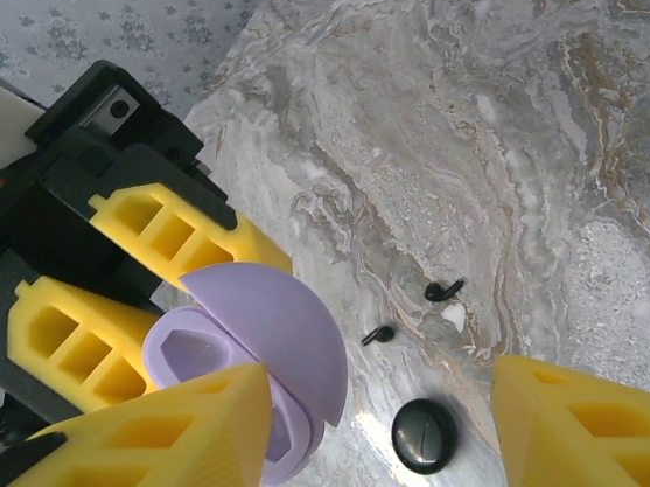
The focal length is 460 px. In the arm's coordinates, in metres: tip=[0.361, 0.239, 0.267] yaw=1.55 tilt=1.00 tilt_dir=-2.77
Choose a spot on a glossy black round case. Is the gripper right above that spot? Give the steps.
Glossy black round case: at (423, 436)
Spot straight below the gripper: (583, 404)
Error right in the picture ~ -0.106 m
Error up in the picture ~ -0.018 m
Picture right, in the arm's axes = (cos(yaw), sin(yaw)) = (cos(1.55), sin(1.55)) = (0.021, 1.000)
Picture up, in the arm's axes = (-sin(yaw), cos(yaw)) = (-1.000, 0.021)
Move = error right * picture right + error up * picture up = -0.106 * (0.021, 1.000) + (-0.018) * (-1.000, 0.021) = (0.016, -0.106) m
New position = tip + move = (0.361, 0.239) + (0.016, -0.106) = (0.377, 0.133) m
Length of the move = sqrt(0.016**2 + (-0.106)**2) = 0.107 m
Lined up (within 0.02 m)? 0.107 >= 0.02, so no
